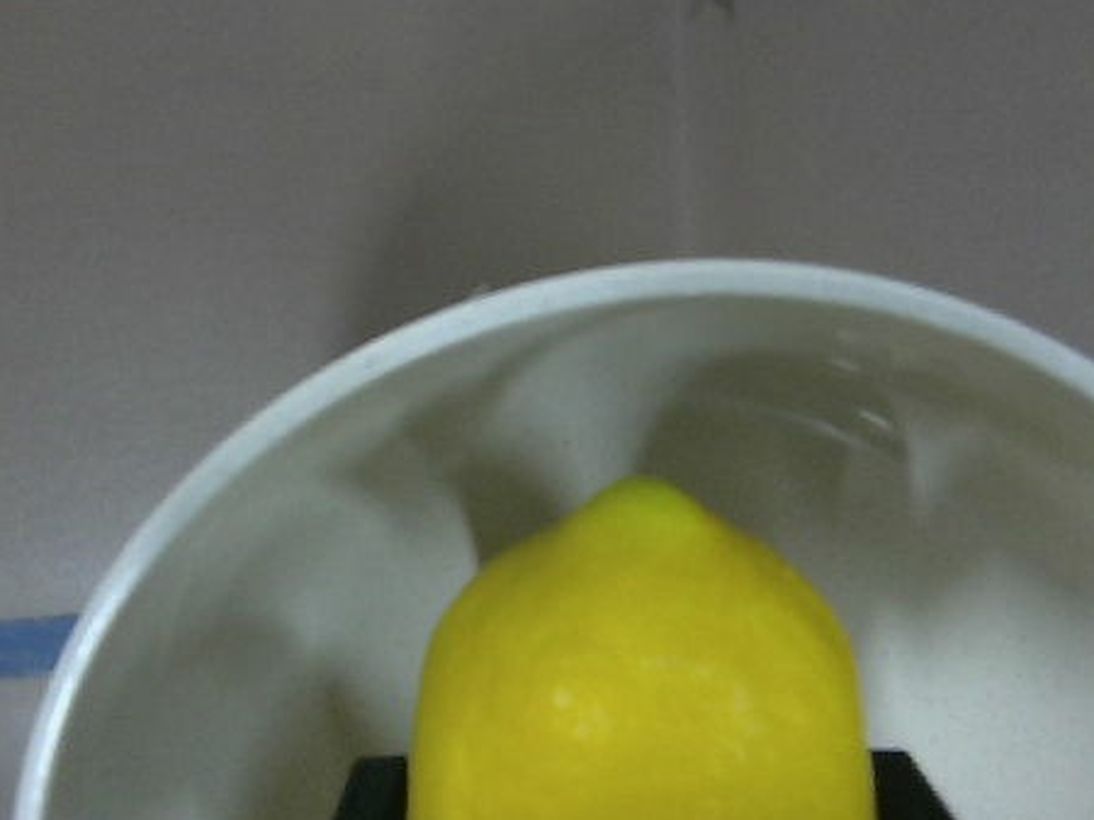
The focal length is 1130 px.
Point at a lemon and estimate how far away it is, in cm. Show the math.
Pixel: (645, 792)
Edges: (414, 731), (861, 731)
Span in pixels = 861 - 414 = 447 px
Actual span ≈ 5.4 cm
Depth = focal length × actual span / span in pixels = 1130 × 5.4 / 447 = 13.7 cm
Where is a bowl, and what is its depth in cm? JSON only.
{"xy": [1083, 621], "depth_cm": 19.1}
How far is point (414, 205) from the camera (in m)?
0.179
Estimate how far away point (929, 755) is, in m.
0.197
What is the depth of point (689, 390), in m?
0.182
